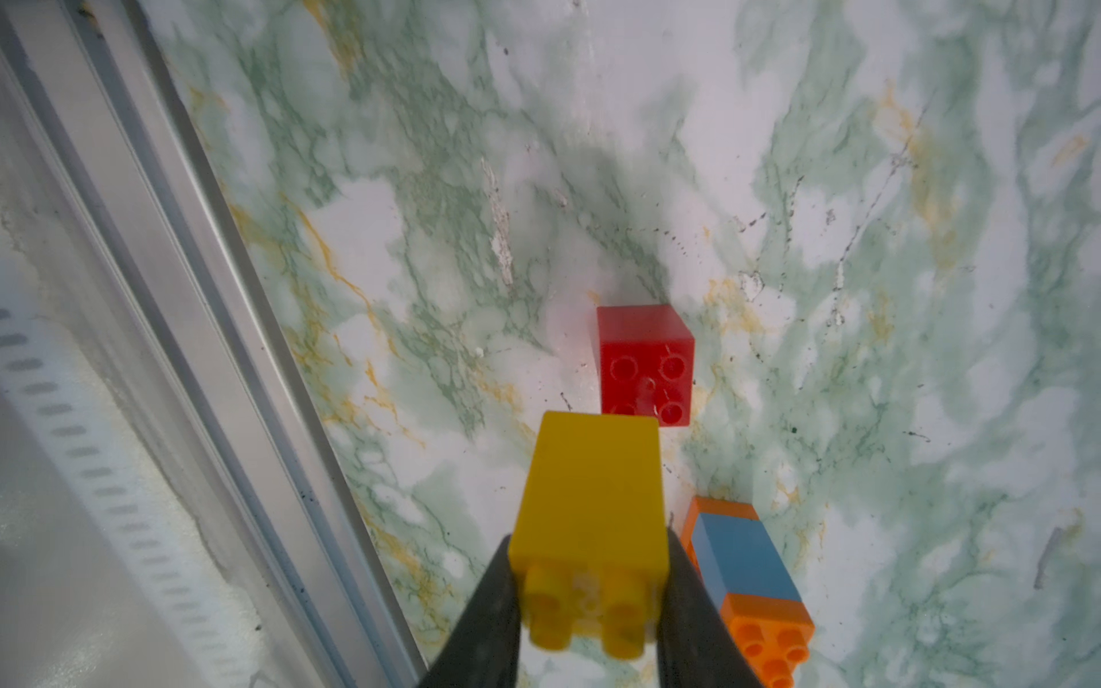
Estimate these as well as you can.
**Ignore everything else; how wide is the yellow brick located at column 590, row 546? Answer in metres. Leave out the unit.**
0.031

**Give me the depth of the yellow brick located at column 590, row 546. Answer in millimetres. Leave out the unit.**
76

